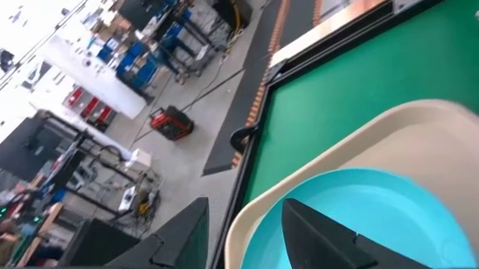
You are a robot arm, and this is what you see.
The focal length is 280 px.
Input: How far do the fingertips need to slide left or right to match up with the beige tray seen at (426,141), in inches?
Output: right by 8.9 inches
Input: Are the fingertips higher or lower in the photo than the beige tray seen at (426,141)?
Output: lower
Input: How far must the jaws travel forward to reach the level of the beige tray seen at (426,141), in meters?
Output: 0.215 meters
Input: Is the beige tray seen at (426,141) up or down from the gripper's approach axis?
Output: down
